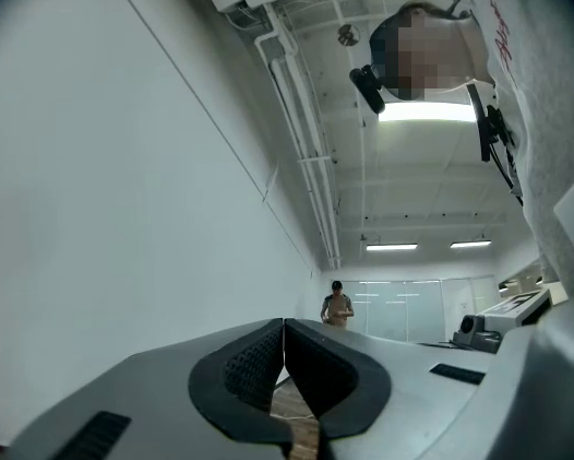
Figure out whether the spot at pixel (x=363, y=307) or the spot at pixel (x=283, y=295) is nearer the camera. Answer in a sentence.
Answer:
That's the spot at pixel (x=283, y=295).
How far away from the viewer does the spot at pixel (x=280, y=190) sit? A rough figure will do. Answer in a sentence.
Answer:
The depth is 7ft.
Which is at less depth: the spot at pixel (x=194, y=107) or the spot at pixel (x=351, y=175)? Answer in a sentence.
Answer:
It looks like the spot at pixel (x=194, y=107) is nearer.
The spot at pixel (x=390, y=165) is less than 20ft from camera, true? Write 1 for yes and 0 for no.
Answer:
1
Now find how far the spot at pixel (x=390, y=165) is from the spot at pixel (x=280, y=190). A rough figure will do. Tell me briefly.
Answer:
7ft or so.
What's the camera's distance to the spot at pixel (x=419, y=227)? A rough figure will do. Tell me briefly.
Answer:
12ft or so.
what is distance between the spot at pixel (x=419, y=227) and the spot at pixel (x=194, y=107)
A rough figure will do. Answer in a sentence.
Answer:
It comes to 16ft.
